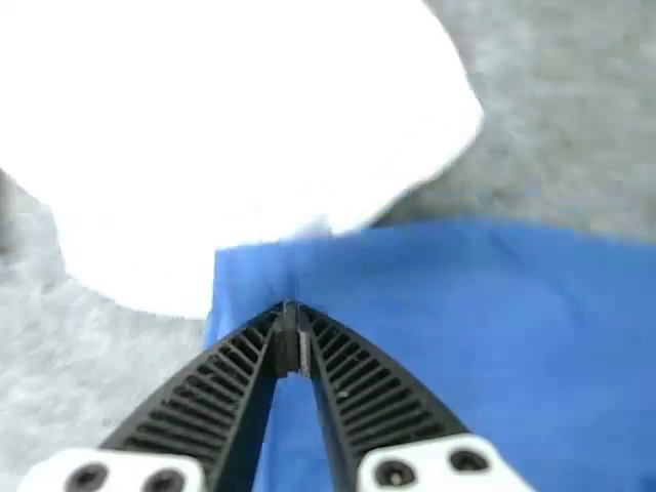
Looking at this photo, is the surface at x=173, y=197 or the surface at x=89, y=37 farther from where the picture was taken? the surface at x=173, y=197
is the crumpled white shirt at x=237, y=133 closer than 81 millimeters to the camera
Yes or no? no
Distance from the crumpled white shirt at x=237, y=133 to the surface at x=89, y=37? 43 millimeters
